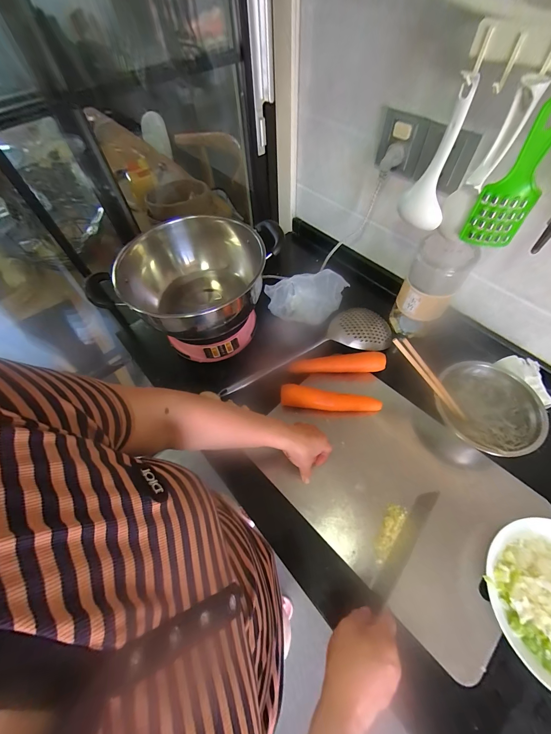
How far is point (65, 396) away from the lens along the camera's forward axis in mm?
219

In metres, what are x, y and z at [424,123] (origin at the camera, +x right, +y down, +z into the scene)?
(0.242, -0.395, 0.459)

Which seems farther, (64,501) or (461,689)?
(461,689)

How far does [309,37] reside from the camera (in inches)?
22.03

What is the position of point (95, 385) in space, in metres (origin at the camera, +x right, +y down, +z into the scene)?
(-0.167, 0.017, 0.262)

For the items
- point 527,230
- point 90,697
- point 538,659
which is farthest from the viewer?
point 527,230

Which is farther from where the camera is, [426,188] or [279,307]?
[279,307]

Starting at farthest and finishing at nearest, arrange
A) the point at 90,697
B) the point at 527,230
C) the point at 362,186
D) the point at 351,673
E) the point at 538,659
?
the point at 362,186
the point at 527,230
the point at 538,659
the point at 351,673
the point at 90,697

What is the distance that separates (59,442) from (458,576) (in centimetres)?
54.1

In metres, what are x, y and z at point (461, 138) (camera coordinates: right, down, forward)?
(0.278, -0.341, 0.423)

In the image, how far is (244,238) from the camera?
56.1 cm

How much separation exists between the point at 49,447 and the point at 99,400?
0.260 feet

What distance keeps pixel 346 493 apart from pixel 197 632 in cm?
32.8

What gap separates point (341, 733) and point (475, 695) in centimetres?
23.5

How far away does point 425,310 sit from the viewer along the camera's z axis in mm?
568

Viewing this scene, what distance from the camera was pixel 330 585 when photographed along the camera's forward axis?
1.411 feet

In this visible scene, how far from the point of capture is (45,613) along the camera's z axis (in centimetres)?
13.5

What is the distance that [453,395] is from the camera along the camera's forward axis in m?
0.519

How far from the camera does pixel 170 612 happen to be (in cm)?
19.3

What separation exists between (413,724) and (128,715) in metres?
0.428

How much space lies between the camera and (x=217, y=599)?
0.744 ft

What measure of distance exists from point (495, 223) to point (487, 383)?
28.8cm

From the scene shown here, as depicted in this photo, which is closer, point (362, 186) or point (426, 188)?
point (426, 188)
